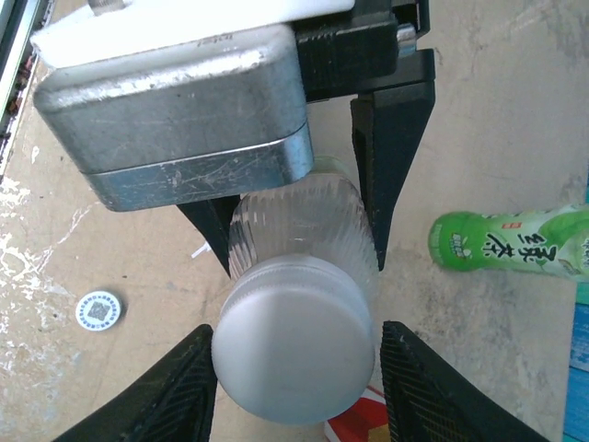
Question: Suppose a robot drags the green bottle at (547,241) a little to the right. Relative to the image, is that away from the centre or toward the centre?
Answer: Away from the centre.

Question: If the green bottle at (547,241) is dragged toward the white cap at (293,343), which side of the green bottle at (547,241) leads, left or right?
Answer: Left.

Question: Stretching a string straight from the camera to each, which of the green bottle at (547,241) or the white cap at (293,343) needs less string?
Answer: The white cap.

